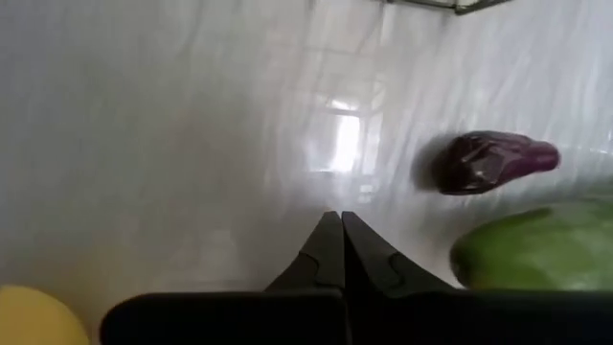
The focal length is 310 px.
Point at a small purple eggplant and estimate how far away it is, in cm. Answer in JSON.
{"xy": [488, 157], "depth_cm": 11.5}
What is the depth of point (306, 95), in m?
0.123
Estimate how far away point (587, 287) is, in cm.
10.7
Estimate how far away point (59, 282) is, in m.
0.117
